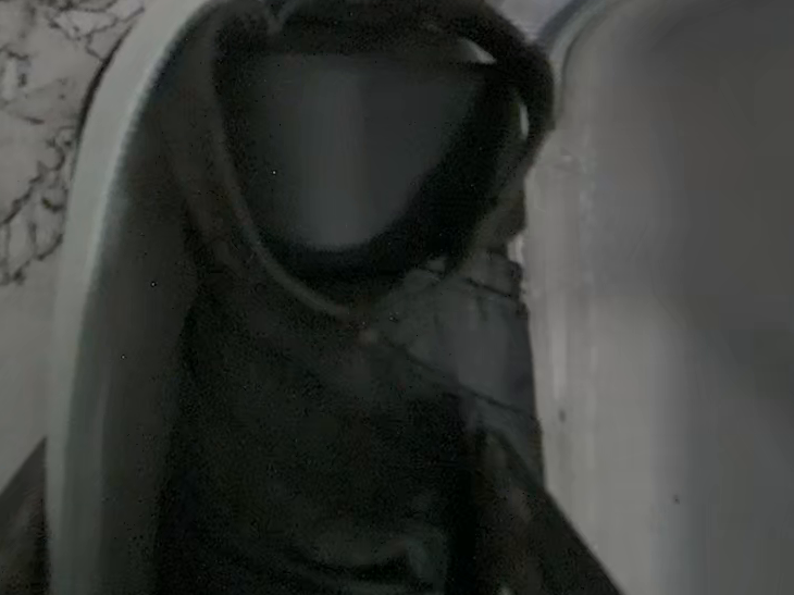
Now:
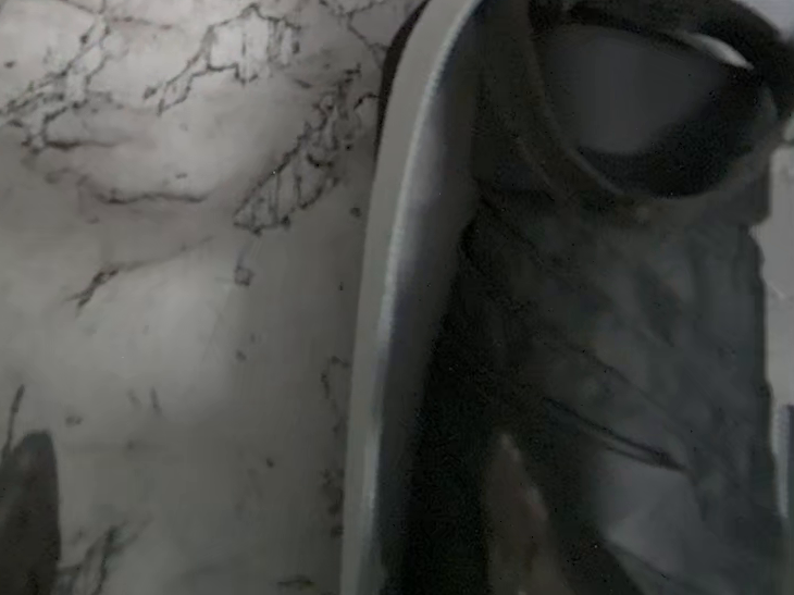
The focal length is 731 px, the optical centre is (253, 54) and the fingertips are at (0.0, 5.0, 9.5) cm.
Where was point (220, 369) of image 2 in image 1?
out of view
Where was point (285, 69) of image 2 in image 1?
[9, 105]
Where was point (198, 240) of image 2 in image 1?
out of view
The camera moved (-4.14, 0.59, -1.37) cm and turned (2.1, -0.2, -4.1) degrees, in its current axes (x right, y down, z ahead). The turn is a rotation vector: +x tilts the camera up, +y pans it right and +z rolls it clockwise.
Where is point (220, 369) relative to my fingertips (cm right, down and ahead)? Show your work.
Match in image 1: out of view, so can't triangulate
Depth ≈ 11.4 cm
Right of the camera ≈ -0.5 cm
Down from the camera ≈ 4.6 cm
From the fingertips = (right, down, depth) - fingertips = (-0.5, 4.6, 11.4) - (0.0, 5.0, 9.5) = (-0.5, -0.4, 1.9) cm
Would closing now pinch that exact spot? no
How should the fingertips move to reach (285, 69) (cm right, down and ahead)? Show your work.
Match in image 1: (9, 105)
Lens distortion: small
Corrected for the turn = (9, 105) rotated by (-2.1, 0.2, 4.1) degrees = (7, 114)
Disparity in x = 7 - 285 = -278 px
Pixels from centre = 7 - 253 = -246 px
Depth = (focal length × move right - pixels from centre × move ahead) / disparity = (731 × (-4.14) - (-246) × (-1.37)) / (-278) = (-3026.34 - 337.02) / (-278) = -3363.36 / (-278) = 12.1 cm
Right of the camera = (x - centre x) × depth / focal length = (285 - 253) × 12.1 / 731 = 0.5 cm
Down from the camera = (y - centre y) × depth / focal length = (69 - 54) × 12.1 / 731 = 0.2 cm
From the fingertips = (right, down, depth) - fingertips = (0.5, 0.2, 12.1) - (0.0, 5.0, 9.5) = (0.5, -4.8, 2.6) cm
Would closing now pinch that exact spot? no
